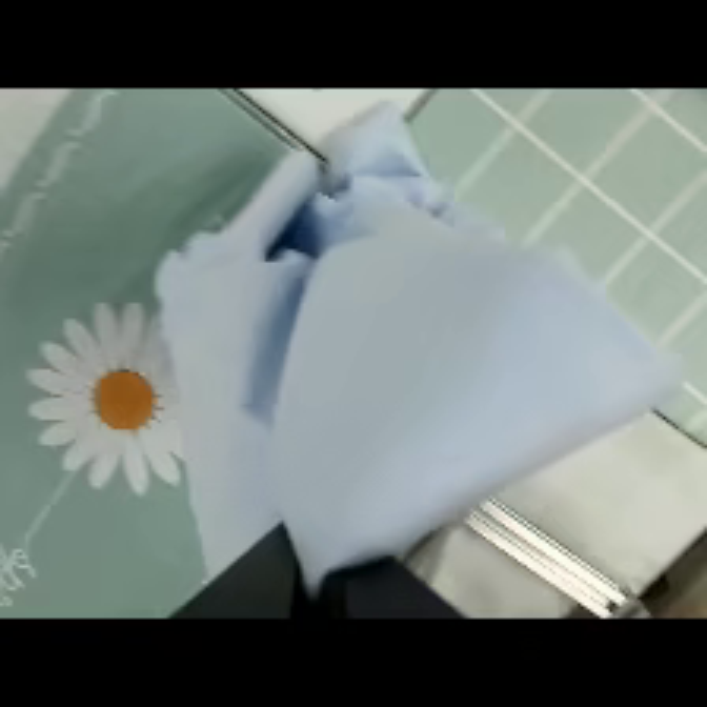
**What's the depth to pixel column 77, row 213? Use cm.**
~44.6 cm

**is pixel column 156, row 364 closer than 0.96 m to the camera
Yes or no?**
yes

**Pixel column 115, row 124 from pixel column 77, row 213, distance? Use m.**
~0.058 m

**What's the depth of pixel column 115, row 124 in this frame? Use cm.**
~43.7 cm

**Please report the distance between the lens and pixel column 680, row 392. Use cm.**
~44.6 cm

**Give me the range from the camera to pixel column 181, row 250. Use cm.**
~44.3 cm

